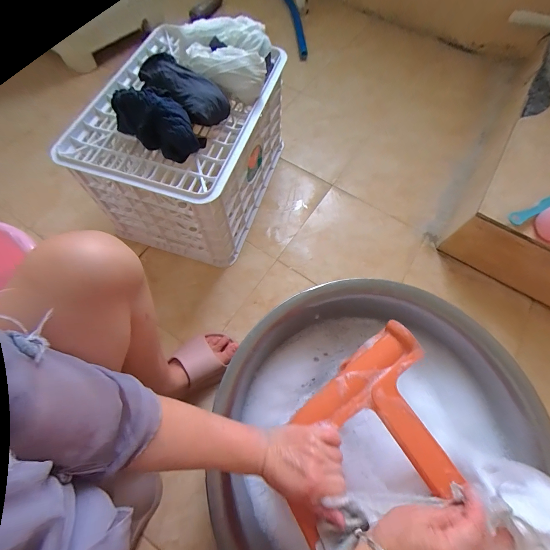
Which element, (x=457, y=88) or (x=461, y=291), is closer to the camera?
(x=461, y=291)

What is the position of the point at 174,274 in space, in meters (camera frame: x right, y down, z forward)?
(-0.246, -0.002, 0.685)

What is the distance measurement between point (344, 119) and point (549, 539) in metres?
1.072

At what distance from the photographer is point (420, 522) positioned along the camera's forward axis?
0.275 meters

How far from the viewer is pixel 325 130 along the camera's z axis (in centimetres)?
96.3

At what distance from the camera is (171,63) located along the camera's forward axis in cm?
49.6

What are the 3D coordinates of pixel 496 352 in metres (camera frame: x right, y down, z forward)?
(0.406, 0.142, 0.515)

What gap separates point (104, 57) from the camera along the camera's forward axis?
913 millimetres

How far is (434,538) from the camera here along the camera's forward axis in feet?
0.861

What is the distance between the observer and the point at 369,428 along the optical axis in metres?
0.535

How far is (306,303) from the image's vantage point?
0.539m

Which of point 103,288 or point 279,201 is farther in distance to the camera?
point 279,201

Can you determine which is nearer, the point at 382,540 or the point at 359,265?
the point at 382,540

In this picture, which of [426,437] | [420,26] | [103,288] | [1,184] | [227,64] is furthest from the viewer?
[420,26]

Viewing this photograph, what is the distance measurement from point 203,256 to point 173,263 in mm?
73

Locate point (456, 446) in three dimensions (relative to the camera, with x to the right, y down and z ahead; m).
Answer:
(0.335, 0.315, 0.516)

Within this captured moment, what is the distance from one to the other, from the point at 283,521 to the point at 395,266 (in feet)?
1.958

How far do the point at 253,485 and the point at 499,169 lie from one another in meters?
0.853

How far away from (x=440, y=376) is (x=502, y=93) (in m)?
1.134

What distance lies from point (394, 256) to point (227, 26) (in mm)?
622

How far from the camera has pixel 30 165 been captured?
2.590ft

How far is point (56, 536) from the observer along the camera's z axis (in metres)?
0.187

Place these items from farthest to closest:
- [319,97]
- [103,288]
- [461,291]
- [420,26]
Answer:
[420,26]
[319,97]
[461,291]
[103,288]
